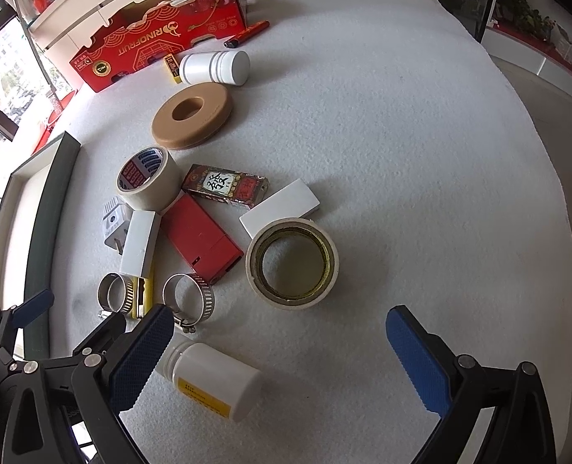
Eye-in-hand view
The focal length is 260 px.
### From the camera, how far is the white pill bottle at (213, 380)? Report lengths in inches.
Roughly 4.4 inches.

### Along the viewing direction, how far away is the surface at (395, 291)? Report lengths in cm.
Roughly 14.6 centimeters.

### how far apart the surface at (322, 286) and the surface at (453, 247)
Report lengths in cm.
Roughly 10.1 centimeters.

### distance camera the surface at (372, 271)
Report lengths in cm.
Roughly 15.3 centimeters.

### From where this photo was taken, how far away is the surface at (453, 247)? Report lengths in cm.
Roughly 14.9 centimeters.

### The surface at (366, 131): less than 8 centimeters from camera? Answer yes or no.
No.

